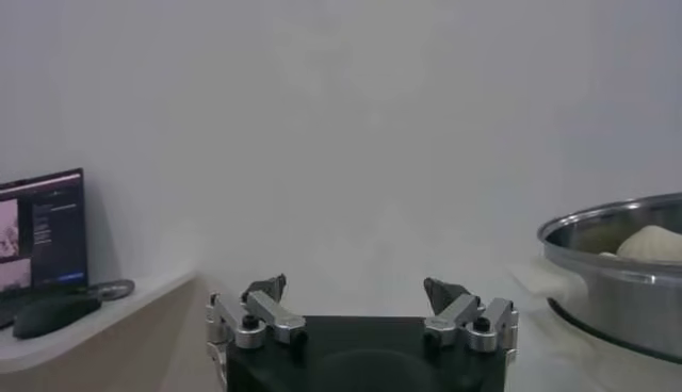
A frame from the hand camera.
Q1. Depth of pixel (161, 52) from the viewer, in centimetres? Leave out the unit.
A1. 72.2

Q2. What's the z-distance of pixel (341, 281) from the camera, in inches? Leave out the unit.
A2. 28.1

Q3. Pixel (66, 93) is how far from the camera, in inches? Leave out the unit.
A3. 29.7

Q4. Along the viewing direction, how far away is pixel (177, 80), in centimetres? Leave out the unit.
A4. 72.3

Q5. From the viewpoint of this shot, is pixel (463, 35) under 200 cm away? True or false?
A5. True.

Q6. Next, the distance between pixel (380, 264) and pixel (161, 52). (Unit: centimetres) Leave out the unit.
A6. 62.8

